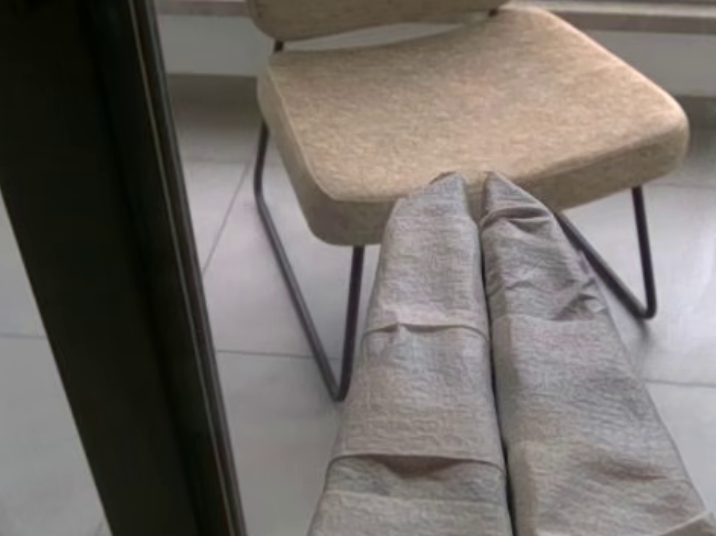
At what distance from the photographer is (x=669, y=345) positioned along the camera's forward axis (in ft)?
5.261

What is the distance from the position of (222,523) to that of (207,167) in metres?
1.301

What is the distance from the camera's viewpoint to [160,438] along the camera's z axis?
0.712 meters

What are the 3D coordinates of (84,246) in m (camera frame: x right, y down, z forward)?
(-0.164, -0.012, 0.615)

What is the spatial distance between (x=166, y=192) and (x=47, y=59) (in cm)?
10.6

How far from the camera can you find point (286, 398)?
155.6 cm

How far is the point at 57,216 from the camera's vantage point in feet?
1.960

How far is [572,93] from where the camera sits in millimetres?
1519

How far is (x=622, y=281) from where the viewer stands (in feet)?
5.605

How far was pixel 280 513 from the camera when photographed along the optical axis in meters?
1.410

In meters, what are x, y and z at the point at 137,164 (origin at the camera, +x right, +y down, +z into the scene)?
(-0.123, -0.057, 0.572)

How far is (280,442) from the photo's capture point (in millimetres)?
1498

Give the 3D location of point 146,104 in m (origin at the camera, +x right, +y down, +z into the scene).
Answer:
(-0.114, -0.089, 0.556)

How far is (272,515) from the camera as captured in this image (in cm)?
140.5
